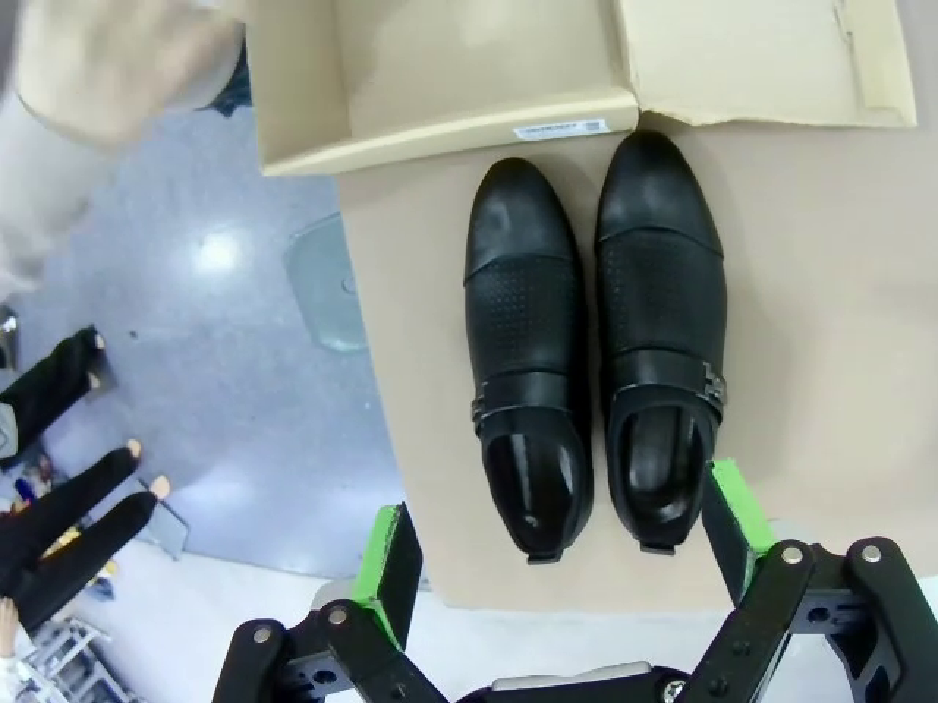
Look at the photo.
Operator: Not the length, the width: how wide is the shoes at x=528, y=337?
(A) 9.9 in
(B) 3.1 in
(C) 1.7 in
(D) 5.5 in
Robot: (B) 3.1 in
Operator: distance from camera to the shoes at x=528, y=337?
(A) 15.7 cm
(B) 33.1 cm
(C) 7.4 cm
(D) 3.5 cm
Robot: (B) 33.1 cm
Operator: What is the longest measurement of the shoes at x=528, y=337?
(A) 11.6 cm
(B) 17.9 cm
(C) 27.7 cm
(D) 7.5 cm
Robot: (C) 27.7 cm
